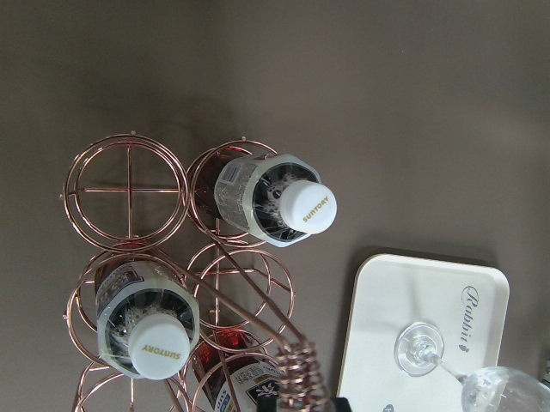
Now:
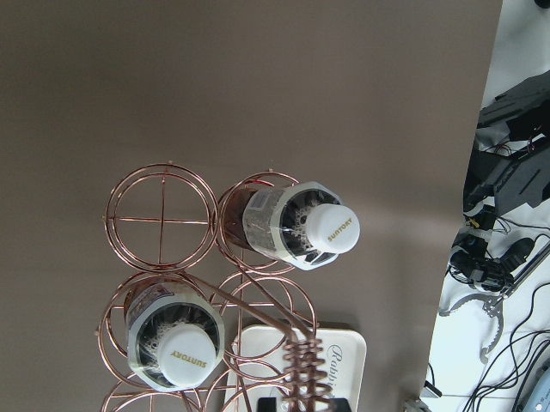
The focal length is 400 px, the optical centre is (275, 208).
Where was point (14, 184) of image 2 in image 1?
[98, 65]
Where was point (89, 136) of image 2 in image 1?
[188, 9]
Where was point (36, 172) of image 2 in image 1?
[125, 50]
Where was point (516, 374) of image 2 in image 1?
out of view
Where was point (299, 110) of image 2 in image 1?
out of view
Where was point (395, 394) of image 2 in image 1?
[538, 350]
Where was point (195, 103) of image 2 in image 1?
out of view
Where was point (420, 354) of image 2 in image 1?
out of view
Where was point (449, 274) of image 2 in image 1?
out of view
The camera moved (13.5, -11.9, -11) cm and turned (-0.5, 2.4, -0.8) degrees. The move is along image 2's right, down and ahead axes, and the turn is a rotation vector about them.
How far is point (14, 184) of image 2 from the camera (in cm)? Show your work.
Same point in image 1: (98, 65)
Lens distortion: small
With the camera's turn undone = (98, 65) rotated by (0.5, -2.4, 0.8) degrees = (79, 56)
Disparity in y = 56 - 184 = -128 px
Pixels from centre = 56 - 208 = -152 px
Depth = (focal length * move down - pixels from centre * move ahead) / disparity = (400 * (-11.9) - (-152) * (-11)) / (-128) = (-4760 - 1672) / (-128) = -6432 / (-128) = 50.2 cm
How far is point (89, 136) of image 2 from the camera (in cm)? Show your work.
Same point in image 1: (188, 9)
Lens distortion: small
With the camera's turn undone = (188, 9) rotated by (0.5, -2.4, 0.8) degrees = (173, 1)
Disparity in y = 1 - 136 = -135 px
Pixels from centre = 1 - 208 = -207 px
Depth = (focal length * move down - pixels from centre * move ahead) / disparity = (400 * (-11.9) - (-207) * (-11)) / (-135) = (-4760 - 2277) / (-135) = -7037 / (-135) = 52.1 cm
